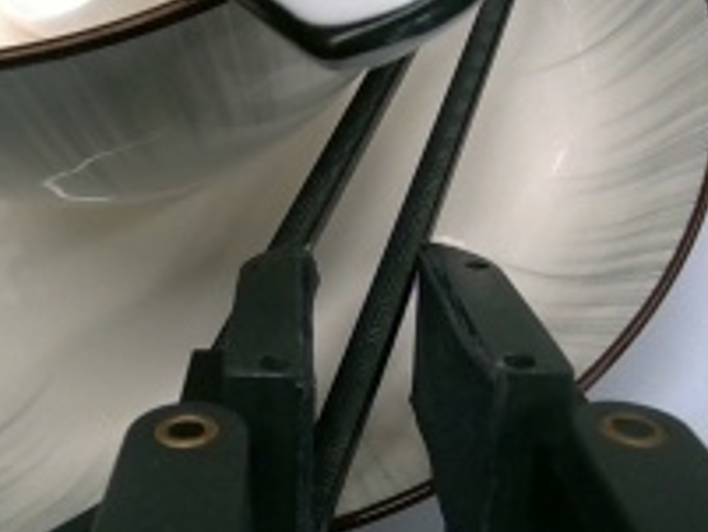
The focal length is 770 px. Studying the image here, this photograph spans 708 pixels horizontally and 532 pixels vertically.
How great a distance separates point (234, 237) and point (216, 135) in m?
0.044

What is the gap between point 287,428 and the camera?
0.072 metres

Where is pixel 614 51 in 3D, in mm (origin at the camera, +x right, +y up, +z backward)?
(48, 40, -147)

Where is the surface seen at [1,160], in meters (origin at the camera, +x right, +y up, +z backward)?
(-0.046, 0.014, -0.096)

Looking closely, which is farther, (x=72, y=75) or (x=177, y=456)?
(x=72, y=75)

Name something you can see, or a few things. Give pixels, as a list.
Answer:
- chopsticks (406, 223)

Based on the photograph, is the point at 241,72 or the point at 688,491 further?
the point at 241,72

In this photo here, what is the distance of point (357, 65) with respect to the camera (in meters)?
0.061

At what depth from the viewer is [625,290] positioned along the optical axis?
0.114 meters

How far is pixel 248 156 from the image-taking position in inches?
4.15

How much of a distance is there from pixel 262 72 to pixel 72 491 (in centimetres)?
6.8

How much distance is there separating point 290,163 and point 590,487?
0.331 feet

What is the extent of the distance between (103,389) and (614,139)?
0.330 ft

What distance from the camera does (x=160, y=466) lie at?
6.0 centimetres

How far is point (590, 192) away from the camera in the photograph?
0.451 feet

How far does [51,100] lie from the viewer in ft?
0.283

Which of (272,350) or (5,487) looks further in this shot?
(5,487)

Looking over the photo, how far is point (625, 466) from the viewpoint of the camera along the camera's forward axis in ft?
0.209
